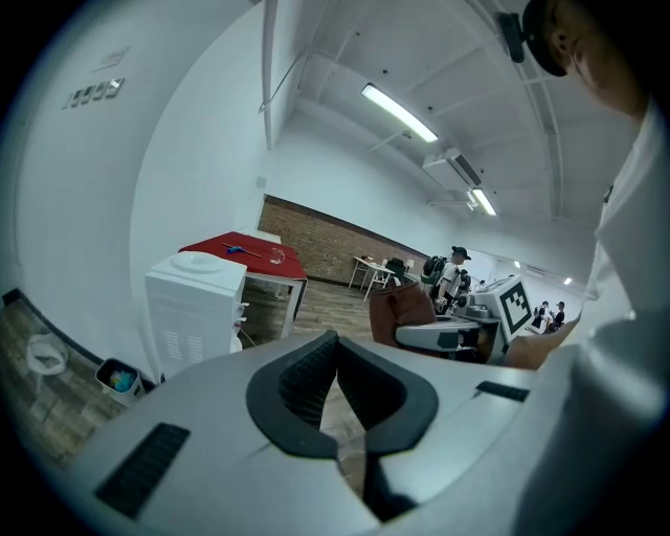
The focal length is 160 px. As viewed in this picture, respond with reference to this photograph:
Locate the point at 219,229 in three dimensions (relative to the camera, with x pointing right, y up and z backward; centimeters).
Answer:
(-110.8, 32.4, -128.2)

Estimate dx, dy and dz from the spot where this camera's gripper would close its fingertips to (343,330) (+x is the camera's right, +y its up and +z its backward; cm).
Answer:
(9.0, -81.4, -185.6)

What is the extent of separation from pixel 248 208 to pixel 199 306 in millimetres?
2407

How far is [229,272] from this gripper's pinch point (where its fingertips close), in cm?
53.9

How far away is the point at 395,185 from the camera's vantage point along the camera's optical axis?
3.268 metres

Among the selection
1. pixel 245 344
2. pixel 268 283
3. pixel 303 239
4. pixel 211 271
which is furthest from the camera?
pixel 303 239

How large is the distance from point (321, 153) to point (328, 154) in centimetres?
12.4

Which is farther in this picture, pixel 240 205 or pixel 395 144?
pixel 395 144

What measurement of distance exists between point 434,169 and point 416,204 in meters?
1.279

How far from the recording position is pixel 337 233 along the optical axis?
10.778 ft

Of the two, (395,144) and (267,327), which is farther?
(395,144)

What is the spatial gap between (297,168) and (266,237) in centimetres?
139.4

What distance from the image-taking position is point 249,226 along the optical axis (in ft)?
8.122

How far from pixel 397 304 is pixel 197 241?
1.287 m

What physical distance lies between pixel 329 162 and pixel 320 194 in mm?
638

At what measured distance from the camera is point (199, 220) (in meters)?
0.850

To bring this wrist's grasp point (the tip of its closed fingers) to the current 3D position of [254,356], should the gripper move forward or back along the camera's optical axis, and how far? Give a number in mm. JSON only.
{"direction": "back", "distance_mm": 40}

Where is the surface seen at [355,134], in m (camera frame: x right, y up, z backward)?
(0.375, 2.561, -2.601)

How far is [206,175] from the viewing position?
750 millimetres

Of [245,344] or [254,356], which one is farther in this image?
[245,344]

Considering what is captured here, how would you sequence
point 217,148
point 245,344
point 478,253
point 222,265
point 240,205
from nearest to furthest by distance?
point 222,265
point 217,148
point 245,344
point 240,205
point 478,253

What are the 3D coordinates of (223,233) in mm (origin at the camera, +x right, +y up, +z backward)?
(-1176, 312, -1432)

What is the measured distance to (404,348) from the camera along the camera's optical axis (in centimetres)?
16.8

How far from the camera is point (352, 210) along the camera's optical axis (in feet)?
10.302

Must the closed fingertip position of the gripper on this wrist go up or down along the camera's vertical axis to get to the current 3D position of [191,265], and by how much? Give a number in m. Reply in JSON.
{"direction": "up", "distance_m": 0.049}

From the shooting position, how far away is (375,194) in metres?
3.181

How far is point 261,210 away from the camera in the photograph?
8.786ft
